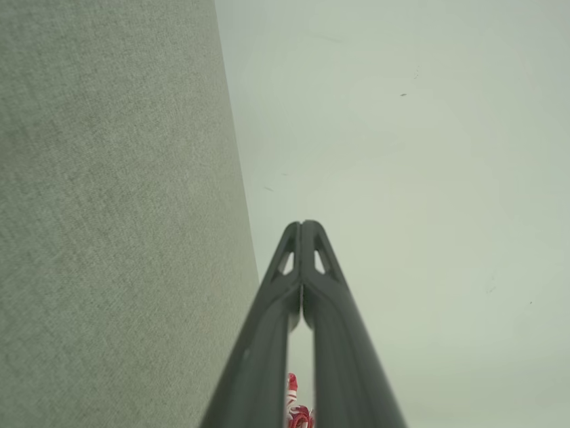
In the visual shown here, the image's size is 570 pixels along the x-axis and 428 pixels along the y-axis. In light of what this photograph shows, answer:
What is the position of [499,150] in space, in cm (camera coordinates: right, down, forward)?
(32.8, -9.8, 49.0)

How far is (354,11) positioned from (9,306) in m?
0.489

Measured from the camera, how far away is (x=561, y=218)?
0.519m

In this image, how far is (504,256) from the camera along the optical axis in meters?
0.565

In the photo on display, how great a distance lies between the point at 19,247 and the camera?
143 mm

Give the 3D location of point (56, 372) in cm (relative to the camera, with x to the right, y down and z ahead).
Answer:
(-11.0, 7.6, 15.6)

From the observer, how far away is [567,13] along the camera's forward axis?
405 millimetres

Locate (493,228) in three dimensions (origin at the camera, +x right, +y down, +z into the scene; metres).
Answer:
(0.355, 0.024, 0.543)

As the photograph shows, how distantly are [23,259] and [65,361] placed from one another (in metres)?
0.053

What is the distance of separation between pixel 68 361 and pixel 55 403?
23 mm

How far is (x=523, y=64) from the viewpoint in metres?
0.438

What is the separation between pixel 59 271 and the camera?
0.508ft

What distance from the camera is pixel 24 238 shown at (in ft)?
0.476

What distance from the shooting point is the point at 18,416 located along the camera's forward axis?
5.69 inches

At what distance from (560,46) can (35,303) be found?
0.621 meters

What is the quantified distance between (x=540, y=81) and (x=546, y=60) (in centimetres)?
2.8

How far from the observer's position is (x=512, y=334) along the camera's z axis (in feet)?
2.058

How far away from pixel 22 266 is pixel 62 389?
0.211 ft
